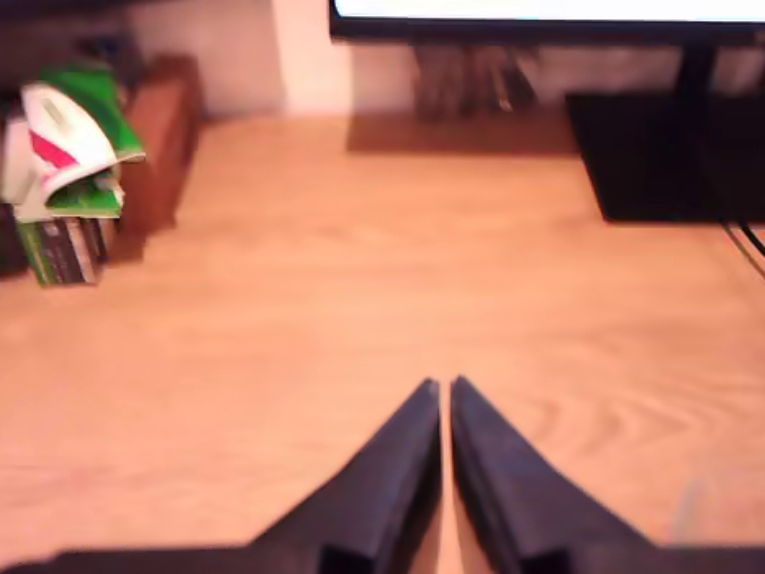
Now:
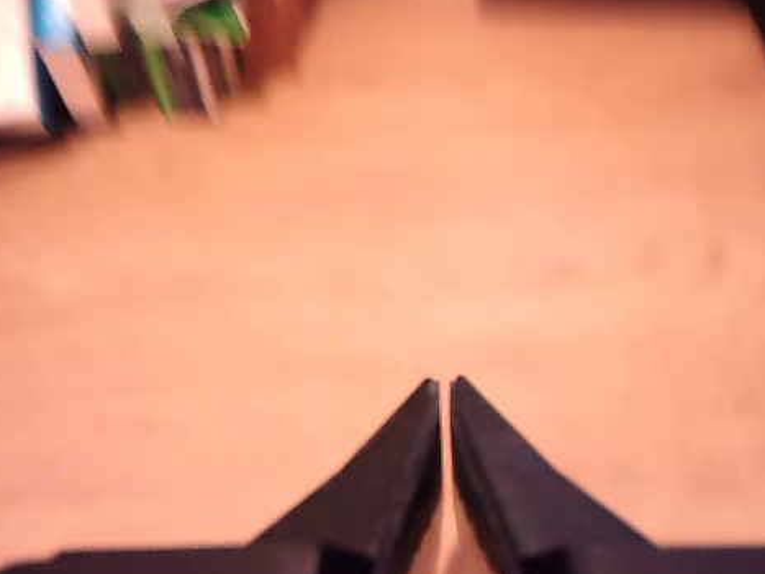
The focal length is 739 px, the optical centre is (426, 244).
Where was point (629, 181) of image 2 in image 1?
[481, 334]
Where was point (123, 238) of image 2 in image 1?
[4, 427]
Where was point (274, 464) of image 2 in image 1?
out of view
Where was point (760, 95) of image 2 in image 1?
[592, 239]
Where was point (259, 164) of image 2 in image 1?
[139, 333]
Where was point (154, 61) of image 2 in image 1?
[32, 238]
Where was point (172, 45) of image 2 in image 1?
[50, 224]
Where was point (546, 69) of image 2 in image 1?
[409, 215]
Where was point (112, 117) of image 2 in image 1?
out of view
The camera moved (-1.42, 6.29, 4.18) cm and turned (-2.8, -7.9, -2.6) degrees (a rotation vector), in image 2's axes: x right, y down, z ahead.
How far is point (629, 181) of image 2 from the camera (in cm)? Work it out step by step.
Same point in image 1: (481, 334)
Lens distortion: small
With the camera's turn undone = (481, 334) rotated by (2.8, 7.9, 2.6) degrees = (581, 304)
Disparity in y = 304 - 181 = 123 px
Pixels from centre = 304 - 244 = 60 px
Depth = (focal length * move down - pixels from centre * move ahead) / disparity = (739 * 6.29 - 60 * 4.18) / 123 = (4648.31 - 250.8) / 123 = 4397.51 / 123 = 35.8 cm
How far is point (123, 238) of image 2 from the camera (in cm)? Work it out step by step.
Same point in image 1: (4, 427)
Lens distortion: small
With the camera's turn undone = (4, 427) rotated by (2.8, 7.9, 2.6) degrees = (127, 363)
Disparity in y = 363 - 238 = 125 px
Pixels from centre = 363 - 244 = 119 px
Depth = (focal length * move down - pixels from centre * move ahead) / disparity = (739 * 6.29 - 119 * 4.18) / 125 = (4648.31 - 497.42) / 125 = 4150.89 / 125 = 33.2 cm
